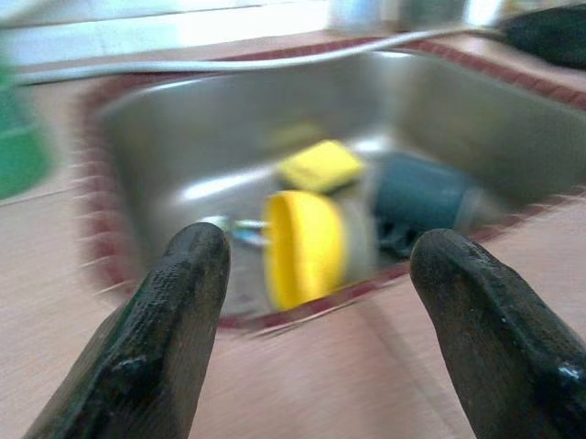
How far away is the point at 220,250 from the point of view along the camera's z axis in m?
0.097

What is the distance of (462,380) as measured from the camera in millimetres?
78

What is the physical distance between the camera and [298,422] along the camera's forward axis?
111 mm

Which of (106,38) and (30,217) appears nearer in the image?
(30,217)

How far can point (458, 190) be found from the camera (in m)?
0.365

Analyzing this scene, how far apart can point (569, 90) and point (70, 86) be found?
455mm

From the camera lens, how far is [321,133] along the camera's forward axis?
490 mm

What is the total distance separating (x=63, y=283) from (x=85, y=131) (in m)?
0.160

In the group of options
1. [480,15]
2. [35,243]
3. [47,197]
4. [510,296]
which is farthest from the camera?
[480,15]

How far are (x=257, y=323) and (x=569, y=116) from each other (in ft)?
1.157

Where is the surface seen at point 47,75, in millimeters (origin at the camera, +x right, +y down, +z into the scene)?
(-227, -129, 334)

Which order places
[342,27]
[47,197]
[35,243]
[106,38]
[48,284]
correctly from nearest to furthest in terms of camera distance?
[48,284] → [35,243] → [47,197] → [106,38] → [342,27]

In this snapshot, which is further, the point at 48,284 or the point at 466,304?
the point at 48,284

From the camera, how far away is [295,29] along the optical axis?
48.8 centimetres

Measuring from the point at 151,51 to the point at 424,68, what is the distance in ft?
1.060

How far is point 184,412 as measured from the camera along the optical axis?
0.070 metres

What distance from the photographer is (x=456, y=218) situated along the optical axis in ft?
1.170

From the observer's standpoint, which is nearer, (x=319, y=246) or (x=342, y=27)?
(x=319, y=246)

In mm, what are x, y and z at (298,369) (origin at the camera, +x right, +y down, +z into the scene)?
(0, 51, 124)

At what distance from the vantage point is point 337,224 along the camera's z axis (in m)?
0.297

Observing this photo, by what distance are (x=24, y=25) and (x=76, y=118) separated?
15.9 centimetres

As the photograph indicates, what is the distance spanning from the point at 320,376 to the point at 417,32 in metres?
0.467

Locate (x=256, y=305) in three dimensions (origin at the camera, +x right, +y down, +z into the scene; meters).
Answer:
(-0.036, 0.080, 0.335)
